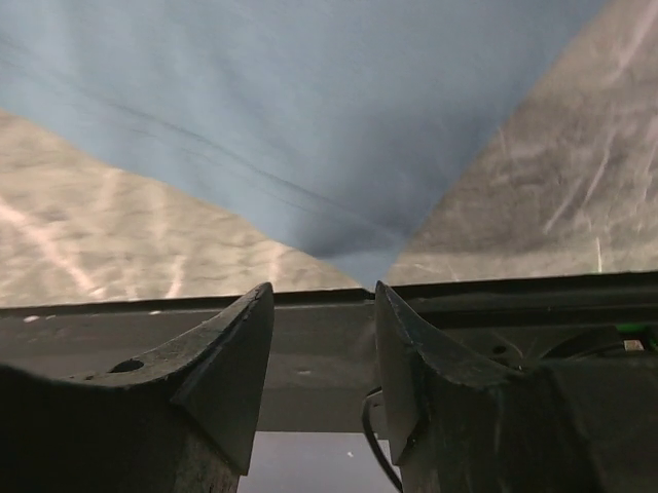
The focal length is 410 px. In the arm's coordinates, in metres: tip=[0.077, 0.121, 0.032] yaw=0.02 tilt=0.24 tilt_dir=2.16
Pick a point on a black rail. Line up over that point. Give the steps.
Black rail: at (309, 309)
Where the gripper would land: (332, 251)
Gap right in the picture ≈ -0.012 m
Gap up in the picture ≈ -0.036 m
Picture right, in the arm's axes = (cos(yaw), sin(yaw)) = (cos(0.02), sin(0.02)) = (1.000, 0.020)
Picture up, in the arm's axes = (-sin(yaw), cos(yaw)) = (-0.020, 1.000)
Move = gap right × picture right + gap up × picture up = -0.012 × (1.000, 0.020) + (-0.036) × (-0.020, 1.000) = (-0.011, -0.036) m
Goal = tip + move = (0.077, 0.121) + (-0.011, -0.036) = (0.066, 0.085) m
Length of the move = √((-0.011)² + (-0.036)²) = 0.038 m
Lined up already (within 0.02 m)? 0.038 ≥ 0.02, so no
